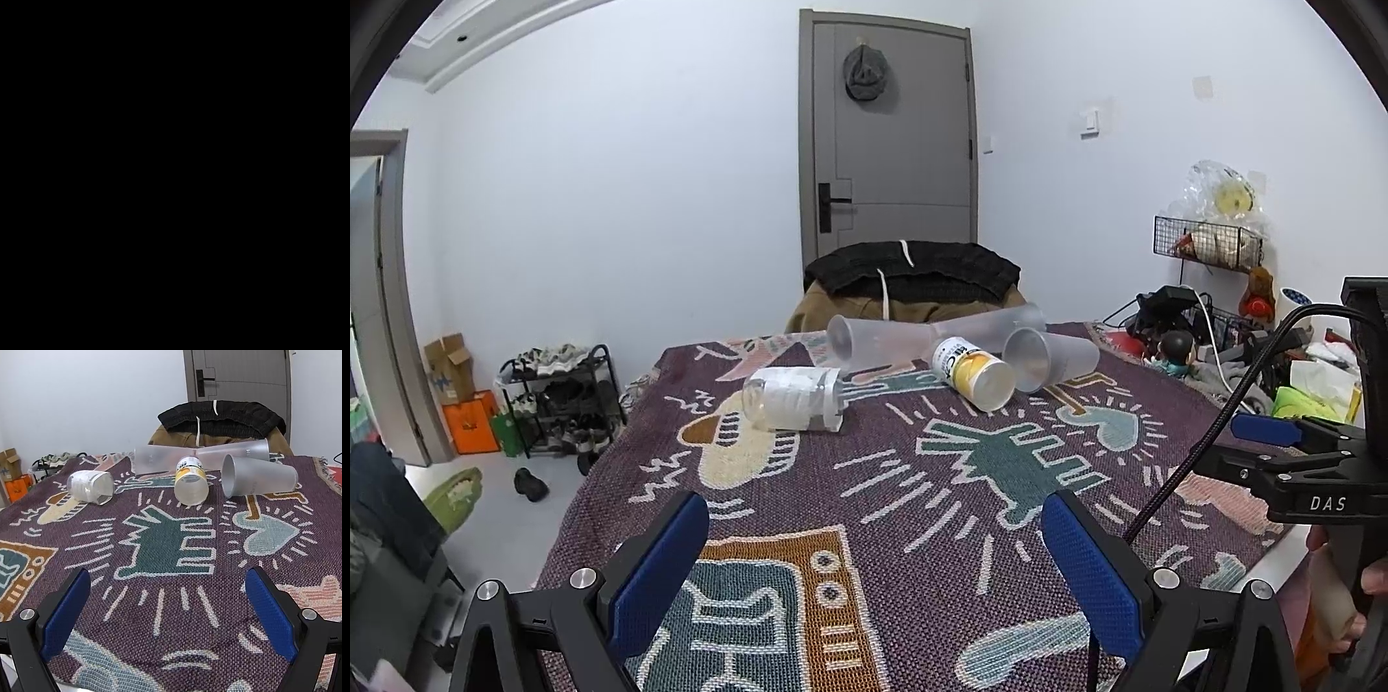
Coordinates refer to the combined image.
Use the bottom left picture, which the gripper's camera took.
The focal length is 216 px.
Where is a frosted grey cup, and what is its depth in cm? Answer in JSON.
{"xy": [258, 480], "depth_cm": 37.7}
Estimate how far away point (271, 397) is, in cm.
147.7
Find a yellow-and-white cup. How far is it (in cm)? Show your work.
Pixel: (191, 480)
Edges: (175, 481), (207, 481)
Size in the image = 207 − 175 = 32 px
True size ≈ 5.7 cm
Depth = focal length × true size ÷ size in the image = 216 × 5.7 ÷ 32 = 38.5 cm
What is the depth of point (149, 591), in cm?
24.1
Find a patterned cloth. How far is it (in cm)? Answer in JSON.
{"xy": [164, 602], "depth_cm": 22.5}
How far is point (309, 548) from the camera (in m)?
0.261
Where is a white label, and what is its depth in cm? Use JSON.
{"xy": [91, 486], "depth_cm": 41.2}
